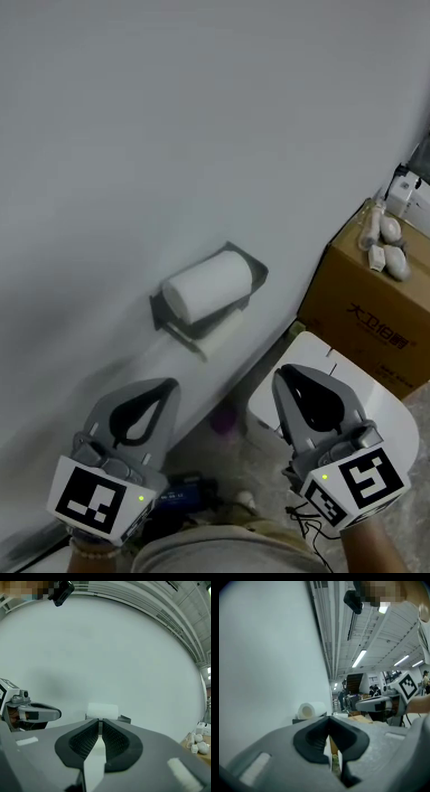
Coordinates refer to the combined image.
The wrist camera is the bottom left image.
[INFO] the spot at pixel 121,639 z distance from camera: 381 mm
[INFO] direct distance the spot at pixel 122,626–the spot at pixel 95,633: 246 mm
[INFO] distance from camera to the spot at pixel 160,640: 510 mm
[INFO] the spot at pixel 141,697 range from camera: 339 mm
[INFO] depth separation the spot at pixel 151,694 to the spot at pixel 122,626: 57 mm
